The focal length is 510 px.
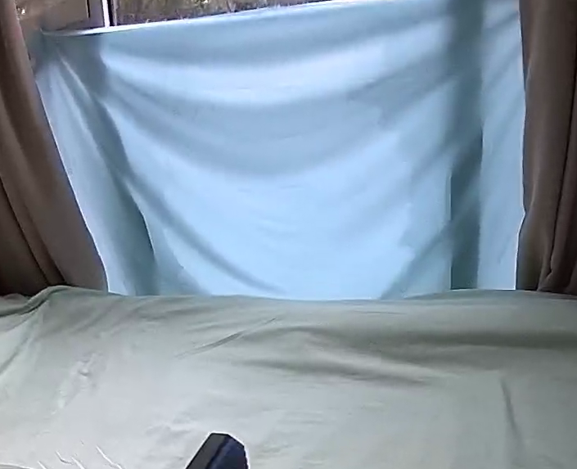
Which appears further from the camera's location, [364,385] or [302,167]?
[302,167]

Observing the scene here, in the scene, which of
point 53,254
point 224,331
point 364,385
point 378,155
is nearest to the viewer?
point 364,385

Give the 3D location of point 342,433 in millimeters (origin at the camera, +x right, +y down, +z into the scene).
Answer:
(73, 297, 714)

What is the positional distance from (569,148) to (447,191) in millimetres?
361

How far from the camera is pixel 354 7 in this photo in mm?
954

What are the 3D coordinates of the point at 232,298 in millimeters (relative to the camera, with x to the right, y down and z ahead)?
(-124, 134, 1082)

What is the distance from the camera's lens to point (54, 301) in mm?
1207

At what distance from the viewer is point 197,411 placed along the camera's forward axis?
811 millimetres

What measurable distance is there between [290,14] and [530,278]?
2.424 feet

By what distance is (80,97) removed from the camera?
1.236m

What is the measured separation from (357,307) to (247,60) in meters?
0.579

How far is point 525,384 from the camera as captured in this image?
710 mm

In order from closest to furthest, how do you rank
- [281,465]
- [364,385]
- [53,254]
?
[281,465], [364,385], [53,254]

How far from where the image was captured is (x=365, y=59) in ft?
3.263

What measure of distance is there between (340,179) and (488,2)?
50.3cm

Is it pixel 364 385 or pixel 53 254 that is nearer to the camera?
pixel 364 385

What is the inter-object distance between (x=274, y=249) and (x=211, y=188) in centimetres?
21.8

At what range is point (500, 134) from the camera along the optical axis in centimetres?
98.5

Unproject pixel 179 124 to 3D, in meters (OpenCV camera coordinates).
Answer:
(-0.268, -0.262, 1.173)

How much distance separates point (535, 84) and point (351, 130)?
0.424 metres

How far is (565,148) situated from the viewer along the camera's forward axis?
75.2 centimetres

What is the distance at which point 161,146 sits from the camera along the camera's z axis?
1.216 meters

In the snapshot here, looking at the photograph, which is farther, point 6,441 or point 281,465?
point 6,441
